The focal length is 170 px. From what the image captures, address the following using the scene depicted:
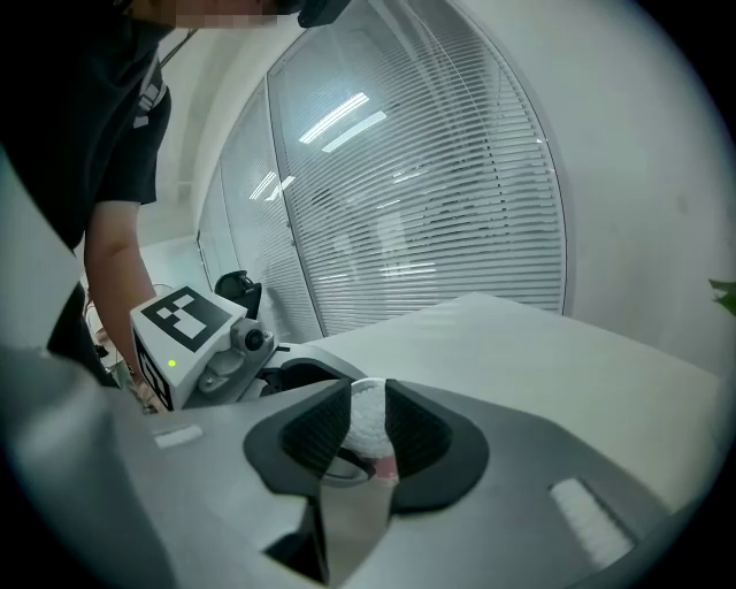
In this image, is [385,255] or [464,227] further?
[385,255]

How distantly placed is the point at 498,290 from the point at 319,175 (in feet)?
2.895

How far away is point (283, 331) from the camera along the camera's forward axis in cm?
144.2

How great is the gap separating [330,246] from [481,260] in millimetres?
647

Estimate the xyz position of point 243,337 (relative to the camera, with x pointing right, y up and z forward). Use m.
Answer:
(-0.103, -0.036, 0.124)

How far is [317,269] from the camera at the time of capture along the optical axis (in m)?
0.928

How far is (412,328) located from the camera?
36.8 centimetres

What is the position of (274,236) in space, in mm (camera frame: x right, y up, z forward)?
(-623, 380, 1045)

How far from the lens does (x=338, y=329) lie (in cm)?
100.6

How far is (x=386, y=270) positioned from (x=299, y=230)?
561mm

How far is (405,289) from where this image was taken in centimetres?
68.5

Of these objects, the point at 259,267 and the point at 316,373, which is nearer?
the point at 316,373

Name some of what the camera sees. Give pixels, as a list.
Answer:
- lid (365, 429)

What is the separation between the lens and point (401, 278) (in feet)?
2.223

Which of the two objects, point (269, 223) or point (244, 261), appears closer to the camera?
point (269, 223)

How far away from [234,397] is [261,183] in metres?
1.346

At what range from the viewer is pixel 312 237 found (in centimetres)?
86.9

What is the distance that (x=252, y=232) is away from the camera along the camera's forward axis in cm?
122.5
